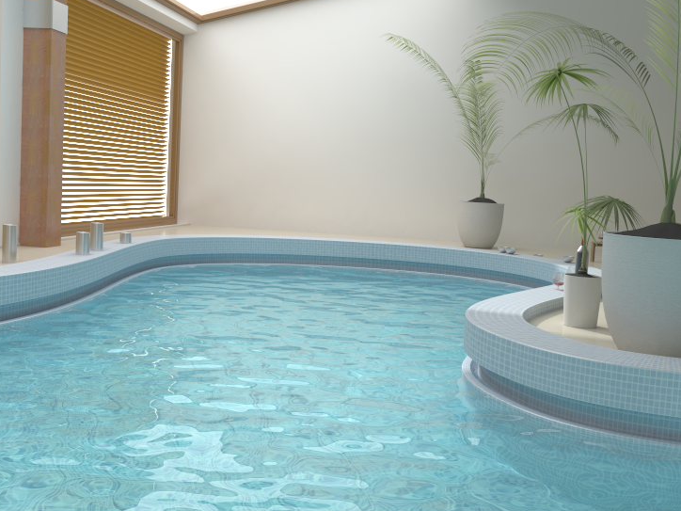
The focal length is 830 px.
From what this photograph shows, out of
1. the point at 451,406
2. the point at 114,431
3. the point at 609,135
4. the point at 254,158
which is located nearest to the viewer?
the point at 114,431

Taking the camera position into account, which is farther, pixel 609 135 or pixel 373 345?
pixel 609 135

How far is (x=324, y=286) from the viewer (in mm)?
8656

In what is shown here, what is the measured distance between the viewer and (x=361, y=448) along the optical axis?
11.4 ft

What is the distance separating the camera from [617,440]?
3738 mm

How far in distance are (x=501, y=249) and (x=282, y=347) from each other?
5181mm

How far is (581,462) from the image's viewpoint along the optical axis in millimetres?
3415

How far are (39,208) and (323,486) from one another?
645cm

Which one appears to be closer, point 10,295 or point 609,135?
point 10,295

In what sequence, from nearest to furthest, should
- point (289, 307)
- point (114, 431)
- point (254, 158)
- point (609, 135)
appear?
1. point (114, 431)
2. point (289, 307)
3. point (609, 135)
4. point (254, 158)

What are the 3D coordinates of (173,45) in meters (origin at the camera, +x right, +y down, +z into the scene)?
(-2.65, -3.34, 13.35)

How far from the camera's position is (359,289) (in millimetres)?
8577

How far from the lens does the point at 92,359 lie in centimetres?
485

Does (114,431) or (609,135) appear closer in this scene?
(114,431)

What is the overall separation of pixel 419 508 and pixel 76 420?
165 cm

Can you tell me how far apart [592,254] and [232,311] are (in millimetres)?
5410

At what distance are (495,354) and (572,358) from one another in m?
0.56

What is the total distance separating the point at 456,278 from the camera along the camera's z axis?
33.1ft

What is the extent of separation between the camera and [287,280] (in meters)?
8.98

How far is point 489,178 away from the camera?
12.6 metres

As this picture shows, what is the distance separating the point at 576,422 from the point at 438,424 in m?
0.70

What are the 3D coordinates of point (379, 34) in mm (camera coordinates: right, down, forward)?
(601, -3393, 12762)

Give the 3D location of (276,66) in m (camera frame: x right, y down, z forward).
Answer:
(-1.01, -2.96, 13.08)
